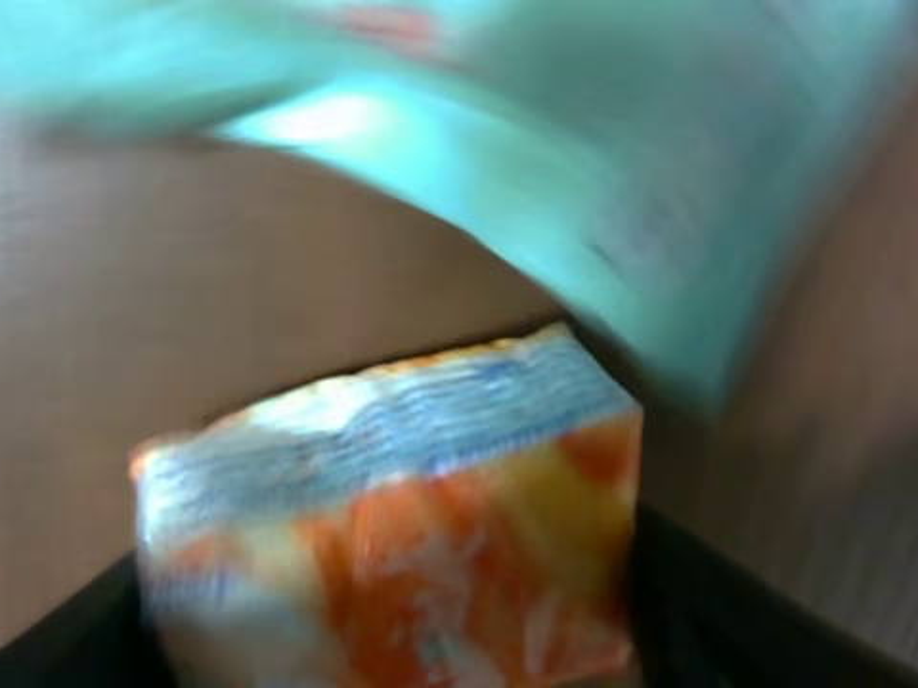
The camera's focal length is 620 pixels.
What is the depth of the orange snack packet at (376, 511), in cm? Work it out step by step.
Actual size ≈ 6.5 cm
Edges: (140, 518), (633, 504)
Size in the image = √((633 − 140)² + (518 − 504)²) = 493 px
Depth = focal length × actual size / size in the image = 620 × 6.5 / 493 = 8.2 cm
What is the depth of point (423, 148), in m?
0.093
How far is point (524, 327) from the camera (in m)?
0.104
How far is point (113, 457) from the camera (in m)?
0.097
